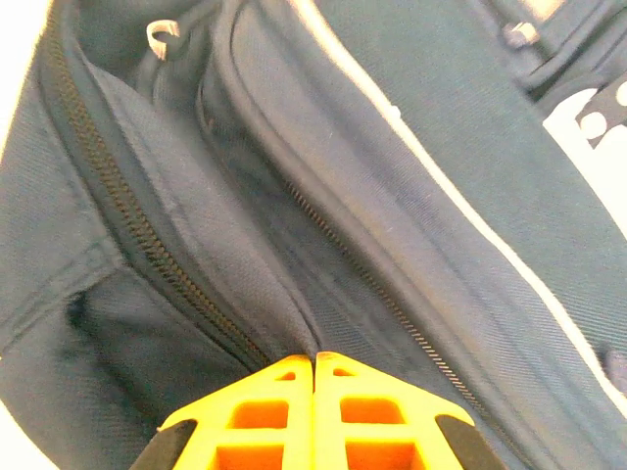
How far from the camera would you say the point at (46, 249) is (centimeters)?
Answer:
10.2 cm
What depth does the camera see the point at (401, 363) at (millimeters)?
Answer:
123 mm
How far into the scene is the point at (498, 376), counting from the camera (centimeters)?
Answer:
11.8 cm
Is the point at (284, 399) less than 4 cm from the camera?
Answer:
no
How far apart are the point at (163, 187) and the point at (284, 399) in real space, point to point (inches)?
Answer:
2.4 in
